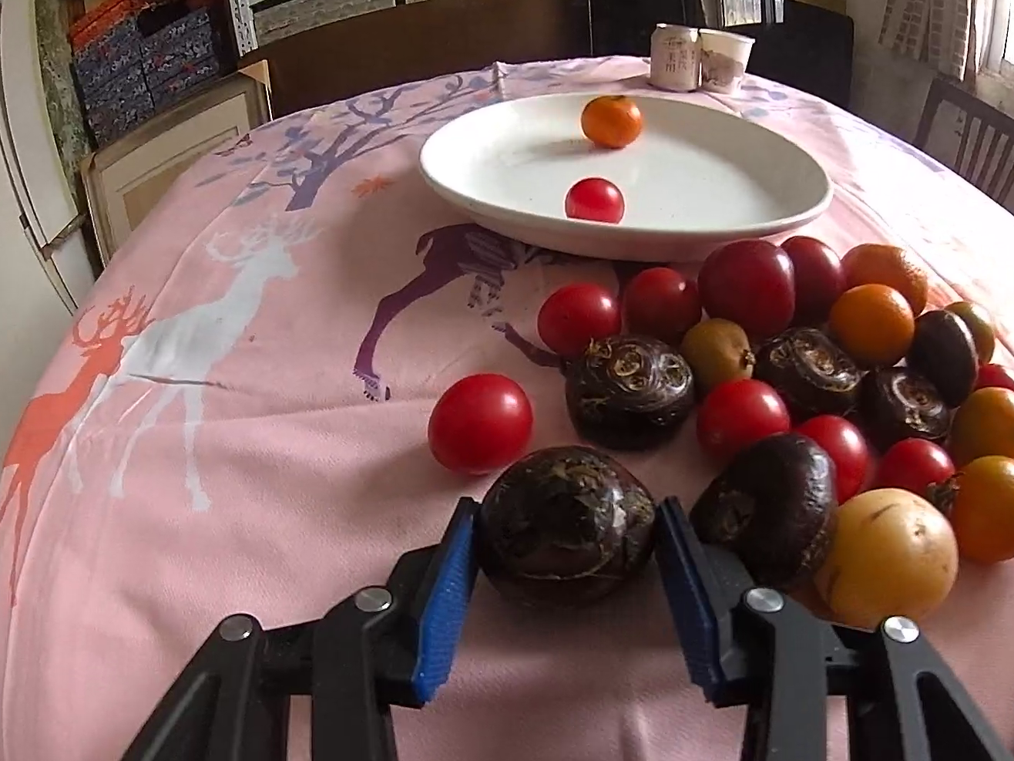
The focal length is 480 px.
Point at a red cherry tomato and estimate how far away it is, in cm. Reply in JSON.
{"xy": [481, 419], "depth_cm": 13.2}
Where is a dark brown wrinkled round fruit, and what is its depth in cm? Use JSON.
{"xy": [567, 520], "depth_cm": 10.0}
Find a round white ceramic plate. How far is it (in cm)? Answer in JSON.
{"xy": [704, 180], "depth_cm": 28.9}
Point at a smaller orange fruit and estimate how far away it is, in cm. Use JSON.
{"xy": [871, 322], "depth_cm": 15.3}
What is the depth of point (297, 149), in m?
0.406
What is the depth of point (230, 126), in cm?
84.1
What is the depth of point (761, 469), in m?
0.106
